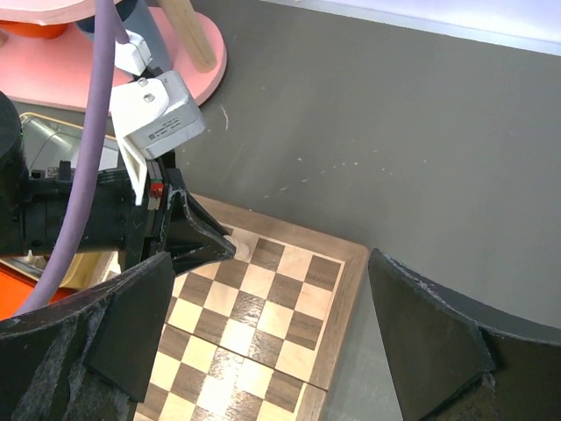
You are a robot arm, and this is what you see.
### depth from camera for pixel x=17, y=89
about 49.6 centimeters

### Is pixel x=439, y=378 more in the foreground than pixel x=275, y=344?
yes

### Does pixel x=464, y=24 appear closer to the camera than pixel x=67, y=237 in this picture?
no

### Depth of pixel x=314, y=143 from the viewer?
about 42.7 centimeters

